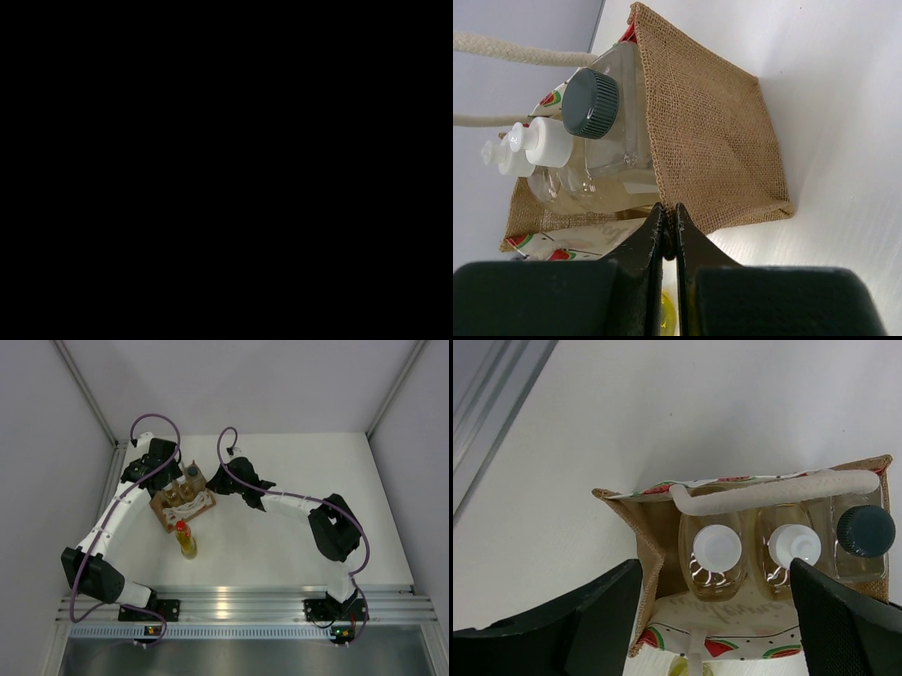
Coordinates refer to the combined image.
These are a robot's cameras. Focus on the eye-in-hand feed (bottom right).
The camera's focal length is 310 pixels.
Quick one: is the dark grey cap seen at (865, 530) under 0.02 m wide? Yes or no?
No.
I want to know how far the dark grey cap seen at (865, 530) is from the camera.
202 mm.
